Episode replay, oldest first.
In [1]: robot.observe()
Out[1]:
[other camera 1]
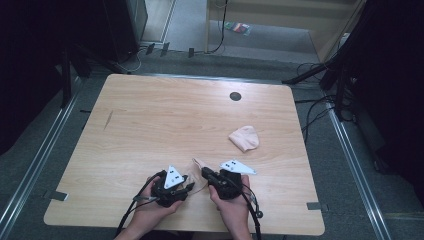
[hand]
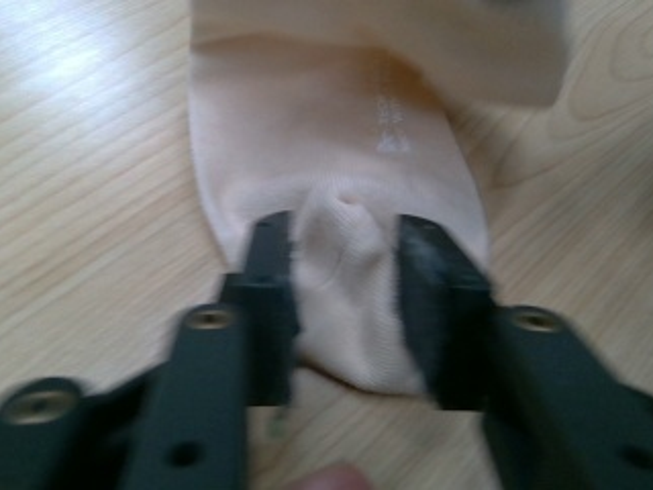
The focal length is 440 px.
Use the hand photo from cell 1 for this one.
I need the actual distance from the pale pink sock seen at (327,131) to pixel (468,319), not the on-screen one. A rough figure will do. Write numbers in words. seven centimetres
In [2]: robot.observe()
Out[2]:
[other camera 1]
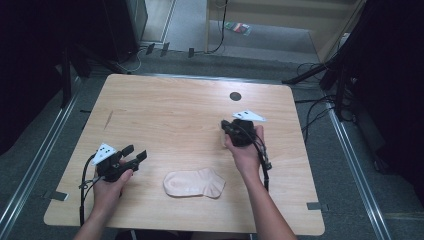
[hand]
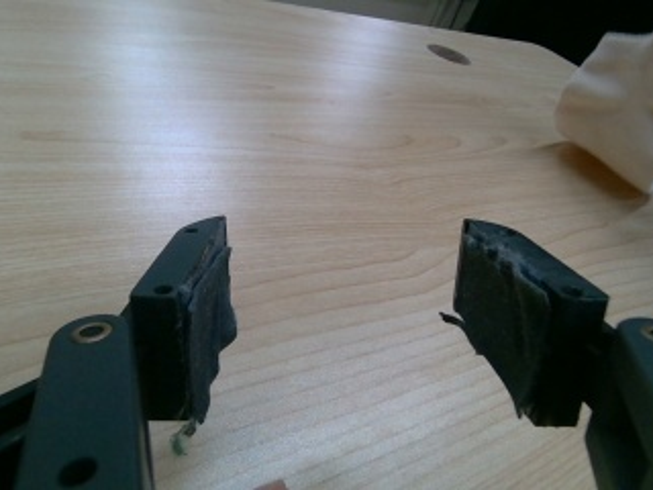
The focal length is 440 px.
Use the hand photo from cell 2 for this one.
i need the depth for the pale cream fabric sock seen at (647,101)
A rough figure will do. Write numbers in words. twenty-nine centimetres
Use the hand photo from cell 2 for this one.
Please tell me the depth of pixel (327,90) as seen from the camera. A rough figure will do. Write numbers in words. thirty-one centimetres
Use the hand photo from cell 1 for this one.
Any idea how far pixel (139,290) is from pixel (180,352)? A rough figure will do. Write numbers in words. five centimetres
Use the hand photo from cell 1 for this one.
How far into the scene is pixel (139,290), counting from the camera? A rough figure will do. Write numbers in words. eleven centimetres
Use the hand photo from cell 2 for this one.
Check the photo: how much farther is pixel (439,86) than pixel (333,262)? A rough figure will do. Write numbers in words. twenty-one centimetres
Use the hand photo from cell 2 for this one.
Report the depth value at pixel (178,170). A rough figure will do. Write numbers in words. nineteen centimetres
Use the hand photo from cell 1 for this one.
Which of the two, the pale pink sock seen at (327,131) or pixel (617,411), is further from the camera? the pale pink sock seen at (327,131)
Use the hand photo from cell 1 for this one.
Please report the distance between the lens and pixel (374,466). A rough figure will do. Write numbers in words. nine centimetres
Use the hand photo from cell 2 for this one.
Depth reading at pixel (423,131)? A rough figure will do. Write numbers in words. thirty centimetres
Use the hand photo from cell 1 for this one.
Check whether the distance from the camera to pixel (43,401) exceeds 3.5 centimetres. yes
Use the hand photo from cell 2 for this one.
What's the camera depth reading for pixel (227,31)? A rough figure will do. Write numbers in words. thirty-three centimetres
